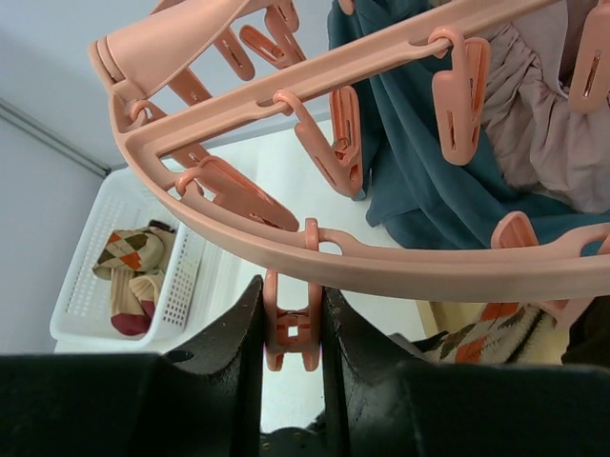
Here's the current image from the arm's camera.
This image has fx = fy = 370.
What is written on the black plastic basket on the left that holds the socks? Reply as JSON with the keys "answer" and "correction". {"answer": null, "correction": "The basket on the left is white, not black, and no writing is visible on it."}
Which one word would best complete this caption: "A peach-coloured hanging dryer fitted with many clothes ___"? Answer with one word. Pegs
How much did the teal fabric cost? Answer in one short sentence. The photo can't show what the teal fabric cost.
Find the depth of the point at pixel 543,143. I need it in centimetres. 34.7cm.
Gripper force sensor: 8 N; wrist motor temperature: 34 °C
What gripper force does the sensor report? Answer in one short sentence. The gripper force sensor reports 8 N.
